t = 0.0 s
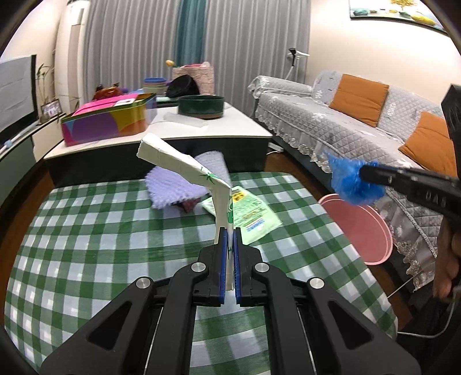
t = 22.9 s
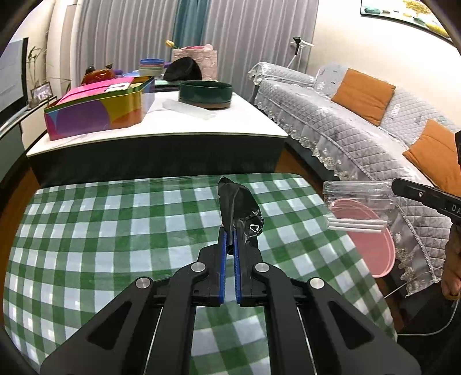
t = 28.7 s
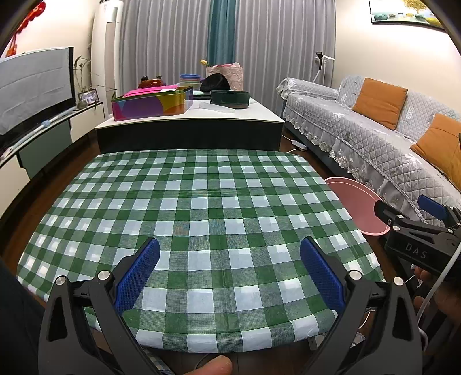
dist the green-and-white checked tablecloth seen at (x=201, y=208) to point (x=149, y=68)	231.0 cm
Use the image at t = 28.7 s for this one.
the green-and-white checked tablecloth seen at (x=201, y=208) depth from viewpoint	31.3 cm
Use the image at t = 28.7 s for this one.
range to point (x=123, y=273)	6.8 cm
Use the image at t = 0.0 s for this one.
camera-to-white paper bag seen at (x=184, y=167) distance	11.2 cm
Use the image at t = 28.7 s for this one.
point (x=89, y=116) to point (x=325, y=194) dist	189.4 cm
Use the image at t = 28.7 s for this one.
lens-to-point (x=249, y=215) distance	30.4 cm
